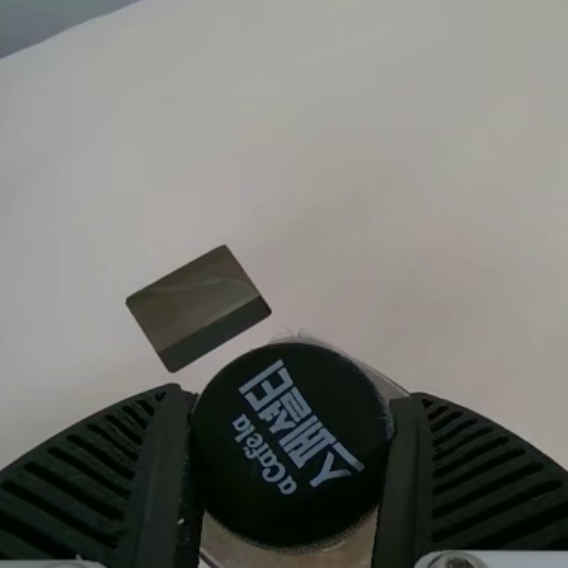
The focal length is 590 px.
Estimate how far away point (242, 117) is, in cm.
35.8
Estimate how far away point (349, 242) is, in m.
0.327
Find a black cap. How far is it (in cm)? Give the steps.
Location: (290, 423)
Edge pixels: (291, 343), (291, 547)
Apparent size = 547 − 343 = 204 px
Actual size ≈ 3.8 cm
Distance from the camera = focal length × actual size ÷ apparent size = 590 × 3.8 ÷ 204 = 11.0 cm
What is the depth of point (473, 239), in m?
0.329
